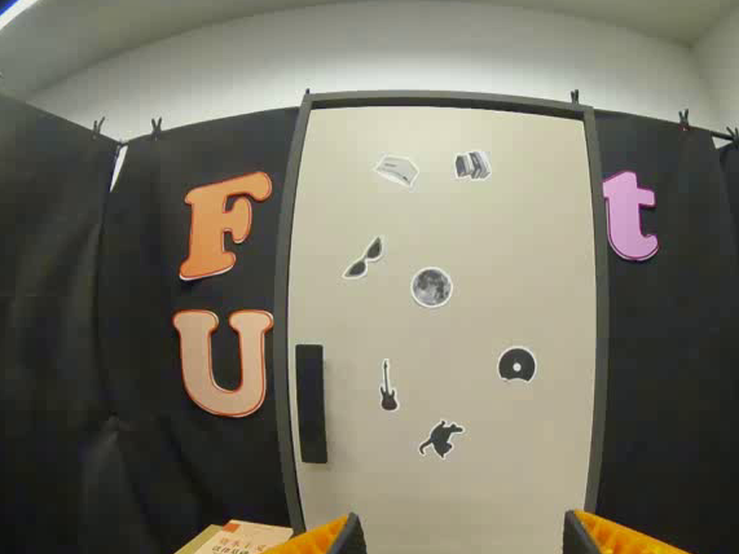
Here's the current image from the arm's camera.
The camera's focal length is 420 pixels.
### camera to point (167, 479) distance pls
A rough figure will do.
In this image, the depth of point (167, 479) is roughly 4ft.

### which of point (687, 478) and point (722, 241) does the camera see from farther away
Comparing point (687, 478) with point (722, 241), the object at greater depth is point (722, 241).

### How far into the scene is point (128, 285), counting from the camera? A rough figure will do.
The distance from the camera to point (128, 285) is 4ft.

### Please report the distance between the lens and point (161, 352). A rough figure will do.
Along the camera's viewing axis, point (161, 352) is 4ft out.

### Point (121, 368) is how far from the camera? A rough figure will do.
Point (121, 368) appears at a camera distance of 4ft.

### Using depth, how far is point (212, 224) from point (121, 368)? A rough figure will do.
Straight-line distance, point (212, 224) to point (121, 368): 2ft.

